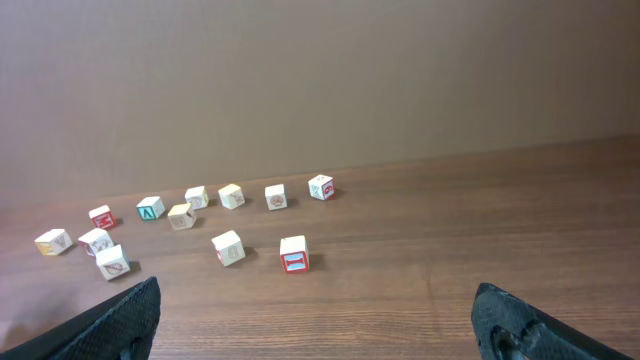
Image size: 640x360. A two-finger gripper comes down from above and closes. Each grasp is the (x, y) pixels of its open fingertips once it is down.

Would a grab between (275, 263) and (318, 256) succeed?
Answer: Yes

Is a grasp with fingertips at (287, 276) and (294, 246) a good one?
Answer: Yes

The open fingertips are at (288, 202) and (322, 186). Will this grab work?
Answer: No

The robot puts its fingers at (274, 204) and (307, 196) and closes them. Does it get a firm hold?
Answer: No

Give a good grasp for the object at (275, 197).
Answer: [[261, 206], [294, 198]]

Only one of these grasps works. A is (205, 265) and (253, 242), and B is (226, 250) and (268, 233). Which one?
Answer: A

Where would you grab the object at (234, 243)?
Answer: [[211, 262], [248, 245]]

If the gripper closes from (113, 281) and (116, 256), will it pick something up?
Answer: Yes

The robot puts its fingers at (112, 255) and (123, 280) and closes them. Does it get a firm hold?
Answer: Yes

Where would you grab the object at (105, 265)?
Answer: [[94, 276], [138, 259]]

